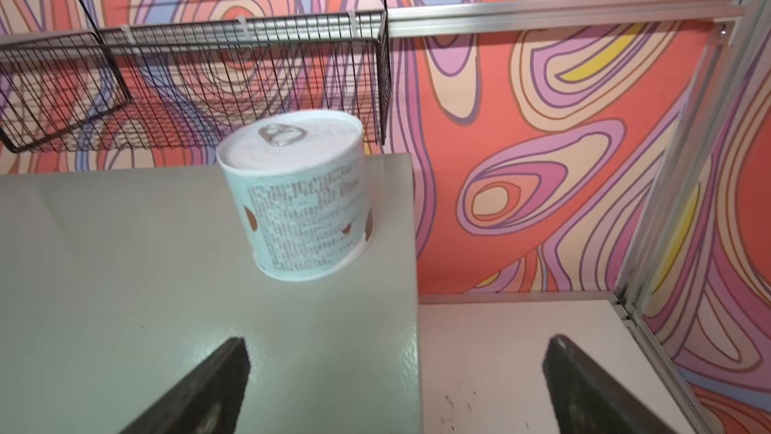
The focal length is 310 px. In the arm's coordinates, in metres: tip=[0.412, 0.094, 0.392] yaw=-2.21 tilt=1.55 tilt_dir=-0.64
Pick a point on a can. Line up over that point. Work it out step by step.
Can: at (292, 160)
Spot straight below the gripper: (398, 414)
Error right in the picture ≈ -0.044 m
Error up in the picture ≈ 0.072 m
Picture right, in the arm's axes = (cos(yaw), sin(yaw)) = (cos(-2.21), sin(-2.21)) = (-0.597, -0.803)
Picture up, in the arm's axes = (-sin(yaw), cos(yaw)) = (0.803, -0.597)
Move = error right · picture right + error up · picture up = -0.044 · (-0.597, -0.803) + 0.072 · (0.803, -0.597) = (0.084, -0.008) m
New position = tip + move = (0.412, 0.094) + (0.084, -0.008) = (0.496, 0.086) m
Length of the move = √(0.084² + (-0.008)²) = 0.084 m
Lined up before the move (within 0.02 m)? 0.084 ≥ 0.02, so no
